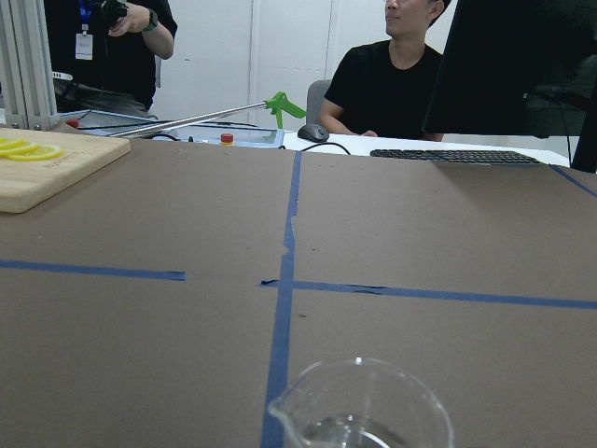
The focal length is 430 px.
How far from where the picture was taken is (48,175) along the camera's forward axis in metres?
0.427

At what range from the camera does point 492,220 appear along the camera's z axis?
458 millimetres

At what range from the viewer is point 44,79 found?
2.008 ft

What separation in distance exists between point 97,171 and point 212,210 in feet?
0.583

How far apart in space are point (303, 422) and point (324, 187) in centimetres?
35.3

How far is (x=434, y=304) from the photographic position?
11.75 inches

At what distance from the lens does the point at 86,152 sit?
1.686 ft

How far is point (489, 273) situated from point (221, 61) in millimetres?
2337

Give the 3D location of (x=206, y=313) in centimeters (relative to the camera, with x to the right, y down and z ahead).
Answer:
(-5.8, 5.7, 26.9)

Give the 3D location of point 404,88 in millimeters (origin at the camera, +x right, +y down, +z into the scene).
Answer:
(375, -481, 1544)

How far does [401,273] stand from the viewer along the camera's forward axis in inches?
13.24

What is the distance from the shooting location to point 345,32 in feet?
7.696

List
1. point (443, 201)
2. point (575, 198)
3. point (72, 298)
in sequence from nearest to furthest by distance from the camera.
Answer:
point (72, 298), point (443, 201), point (575, 198)

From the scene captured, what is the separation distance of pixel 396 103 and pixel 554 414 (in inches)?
57.55

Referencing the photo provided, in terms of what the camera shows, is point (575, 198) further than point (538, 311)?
Yes

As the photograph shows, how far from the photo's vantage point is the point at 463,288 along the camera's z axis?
1.057 ft

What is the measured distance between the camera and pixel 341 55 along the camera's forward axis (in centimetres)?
239.2

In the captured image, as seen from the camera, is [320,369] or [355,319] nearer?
[320,369]

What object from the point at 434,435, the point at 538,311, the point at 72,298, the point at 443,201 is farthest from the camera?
the point at 443,201

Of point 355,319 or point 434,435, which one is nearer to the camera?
point 434,435

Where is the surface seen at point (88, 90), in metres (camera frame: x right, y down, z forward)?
(-0.735, -0.460, 1.497)

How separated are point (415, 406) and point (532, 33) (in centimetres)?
69.4

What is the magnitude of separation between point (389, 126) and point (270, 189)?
1.189 m
